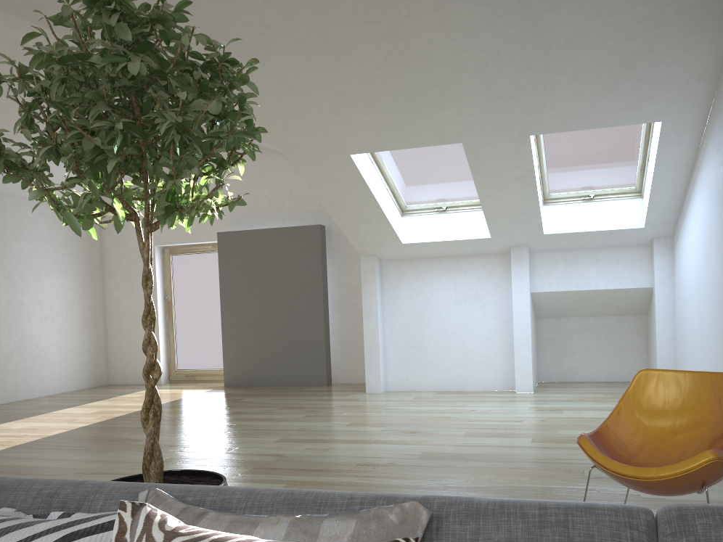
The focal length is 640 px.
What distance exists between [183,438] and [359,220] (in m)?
3.01

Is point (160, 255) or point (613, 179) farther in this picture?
point (160, 255)

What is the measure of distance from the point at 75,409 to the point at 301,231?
3.63 m

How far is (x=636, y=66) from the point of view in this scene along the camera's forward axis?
4683 mm

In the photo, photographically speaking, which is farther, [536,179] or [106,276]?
[106,276]

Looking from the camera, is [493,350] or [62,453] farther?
[493,350]

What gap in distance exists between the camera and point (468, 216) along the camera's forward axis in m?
7.42

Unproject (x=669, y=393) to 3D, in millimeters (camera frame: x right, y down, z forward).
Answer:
(1461, 578, 2936)

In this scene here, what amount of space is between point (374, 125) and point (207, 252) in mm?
5253

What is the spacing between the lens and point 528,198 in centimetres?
647

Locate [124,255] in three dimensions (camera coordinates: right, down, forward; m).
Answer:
(-3.71, -0.24, 10.43)

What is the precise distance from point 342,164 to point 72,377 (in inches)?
237

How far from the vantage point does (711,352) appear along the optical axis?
5092 millimetres

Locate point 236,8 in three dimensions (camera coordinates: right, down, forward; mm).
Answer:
(-843, -1775, 4602)

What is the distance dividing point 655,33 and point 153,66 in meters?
3.85

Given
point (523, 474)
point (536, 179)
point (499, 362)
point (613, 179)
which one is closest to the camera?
point (523, 474)

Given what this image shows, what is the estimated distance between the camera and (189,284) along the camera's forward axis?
33.7 feet

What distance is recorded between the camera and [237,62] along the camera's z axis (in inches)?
81.4

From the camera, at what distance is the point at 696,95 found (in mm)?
4888

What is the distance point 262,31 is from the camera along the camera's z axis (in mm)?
4772

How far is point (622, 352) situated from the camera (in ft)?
26.0

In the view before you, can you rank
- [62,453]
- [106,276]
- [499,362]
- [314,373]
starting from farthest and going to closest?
[106,276], [314,373], [499,362], [62,453]

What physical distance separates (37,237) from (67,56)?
8.69 m
